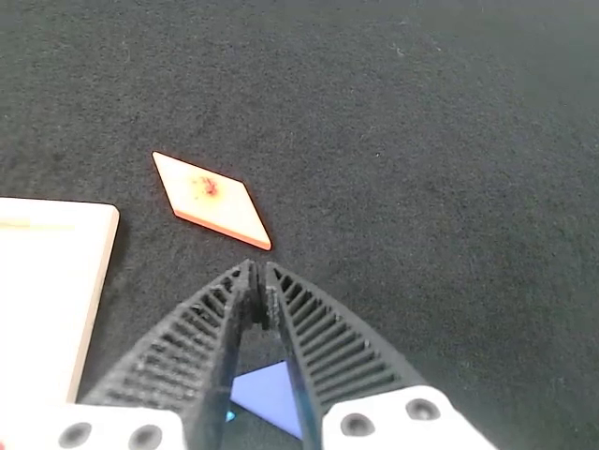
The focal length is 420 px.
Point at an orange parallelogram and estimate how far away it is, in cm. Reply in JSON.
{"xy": [211, 200], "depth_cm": 20.0}
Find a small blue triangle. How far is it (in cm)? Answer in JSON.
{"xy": [267, 394], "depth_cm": 16.0}
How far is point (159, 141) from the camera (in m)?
0.225
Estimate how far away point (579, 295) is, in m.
0.200
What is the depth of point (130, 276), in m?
0.188
